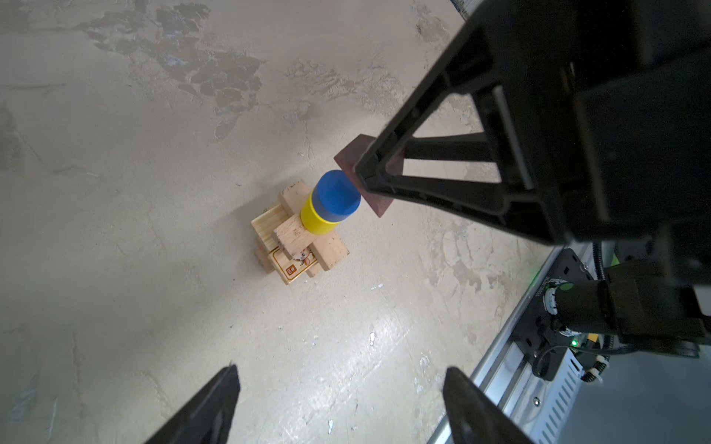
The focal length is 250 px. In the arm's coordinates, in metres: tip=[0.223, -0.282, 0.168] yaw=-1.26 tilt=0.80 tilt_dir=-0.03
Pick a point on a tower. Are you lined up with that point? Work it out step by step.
Tower: at (300, 238)
Going straight down, the gripper lands at: (284, 316)
Offset right in the image ≈ 0.000 m
Offset up in the image ≈ 0.059 m
Image right, in the arm's axes = (cos(yaw), sin(yaw)) = (cos(-1.26), sin(-1.26)) = (0.306, -0.952)
Image up, in the arm's axes = (-sin(yaw), cos(yaw)) = (0.952, 0.306)
Move = offset right × image right + offset up × image up = 0.000 × (0.306, -0.952) + 0.059 × (0.952, 0.306) = (0.056, 0.018) m
Goal = tip + move = (0.223, -0.282) + (0.056, 0.018) = (0.279, -0.264) m
Distance to move = √(0.056² + 0.018²) = 0.059 m
Lined up (within 0.02 m)? 0.059 ≥ 0.02, so no
